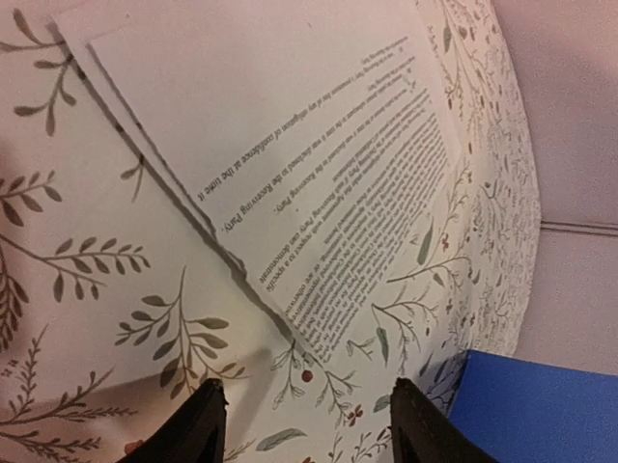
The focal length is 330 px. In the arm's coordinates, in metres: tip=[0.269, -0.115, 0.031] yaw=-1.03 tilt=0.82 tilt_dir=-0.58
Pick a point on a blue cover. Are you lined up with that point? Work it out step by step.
Blue cover: at (522, 410)
Where the gripper would land if lowered vertically: (248, 360)
Gap right in the picture ~ 0.218 m
Gap up in the picture ~ -0.123 m
Picture right, in the arm's axes = (cos(yaw), sin(yaw)) = (cos(-1.03), sin(-1.03)) = (0.515, -0.857)
Picture up, in the arm's axes = (-sin(yaw), cos(yaw)) = (0.857, 0.515)
Move = gap right * picture right + gap up * picture up = 0.218 * (0.515, -0.857) + (-0.123) * (0.857, 0.515) = (0.007, -0.250) m
New position = tip + move = (0.269, -0.115) + (0.007, -0.250) = (0.276, -0.365) m
Length of the move = sqrt(0.007**2 + (-0.250)**2) = 0.250 m
Lined up (within 0.02 m)? 0.250 >= 0.02, so no
